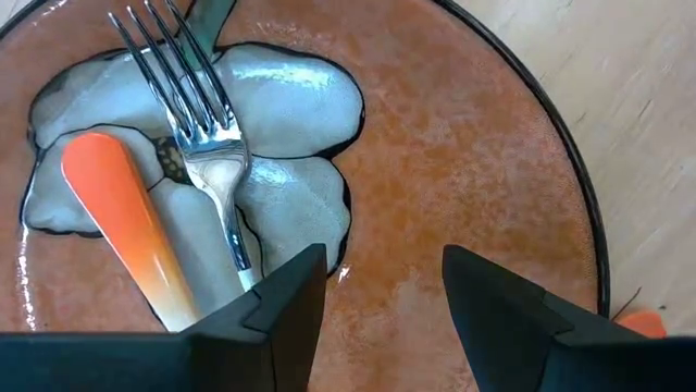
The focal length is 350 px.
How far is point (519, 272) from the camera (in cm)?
11.8
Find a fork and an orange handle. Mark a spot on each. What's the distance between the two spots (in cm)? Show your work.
Fork: pixel (196, 98), depth ≈ 11.5 cm
Orange handle: pixel (124, 222), depth ≈ 12.1 cm
Offset across the image ≈ 4.9 cm
Depth offset = 12.1 - 11.5 = 0.6 cm
Distance = sqrt(offset across the image^2 + depth offset^2) = sqrt(4.9^2 + 0.6^2) = 4.9 cm
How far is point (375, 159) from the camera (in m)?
0.118
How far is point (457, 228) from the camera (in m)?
0.120
